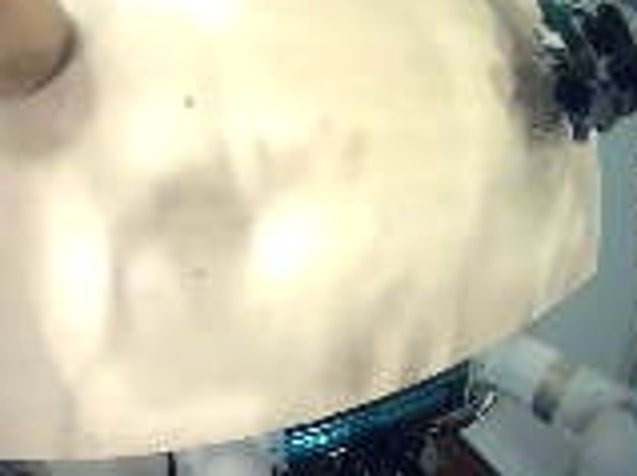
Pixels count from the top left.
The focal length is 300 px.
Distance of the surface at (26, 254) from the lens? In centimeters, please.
15.7 cm

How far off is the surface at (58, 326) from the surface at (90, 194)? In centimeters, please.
11.8 cm

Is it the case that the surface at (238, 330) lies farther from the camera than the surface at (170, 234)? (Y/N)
Y

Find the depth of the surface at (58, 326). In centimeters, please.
17.4 cm

